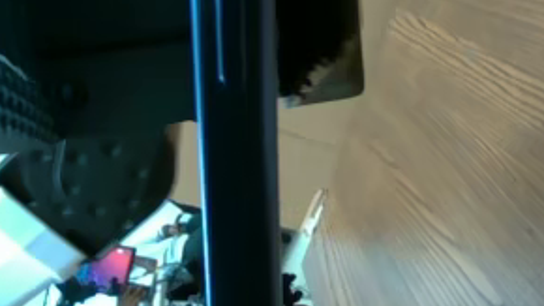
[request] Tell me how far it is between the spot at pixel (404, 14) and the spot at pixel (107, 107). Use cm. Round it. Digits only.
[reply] 69
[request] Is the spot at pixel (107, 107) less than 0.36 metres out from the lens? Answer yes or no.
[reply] Yes
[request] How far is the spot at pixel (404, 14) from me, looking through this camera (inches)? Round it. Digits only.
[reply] 31
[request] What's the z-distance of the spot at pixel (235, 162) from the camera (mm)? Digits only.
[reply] 64
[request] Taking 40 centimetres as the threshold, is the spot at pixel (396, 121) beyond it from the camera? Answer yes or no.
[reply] Yes
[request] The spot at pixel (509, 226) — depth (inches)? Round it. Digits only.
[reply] 19
